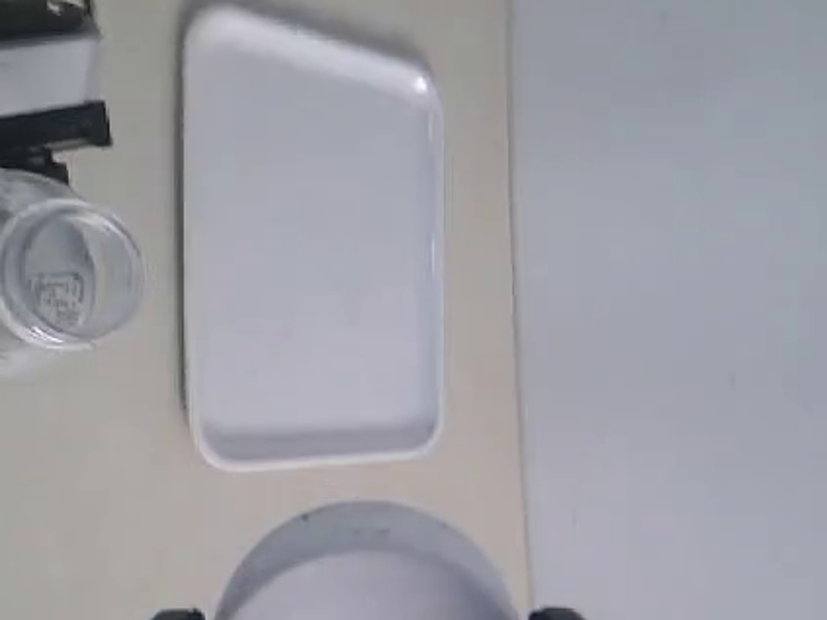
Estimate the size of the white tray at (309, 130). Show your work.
Physical size ≈ 26.4 cm
Edge pixels: (312, 32), (312, 462)
Size in the image = 462 − 32 = 430 px
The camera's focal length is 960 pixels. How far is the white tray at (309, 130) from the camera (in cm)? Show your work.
Distance from the camera = focal length × physical size / size in the image = 960 × 26.4 / 430 = 58.9 cm
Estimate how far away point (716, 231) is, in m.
0.578
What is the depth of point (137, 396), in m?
0.522
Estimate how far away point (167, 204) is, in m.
0.532
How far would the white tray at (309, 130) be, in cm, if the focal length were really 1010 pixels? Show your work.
Distance from the camera = focal length × physical size / size in the image = 1010 × 26.4 / 430 = 62.0 cm
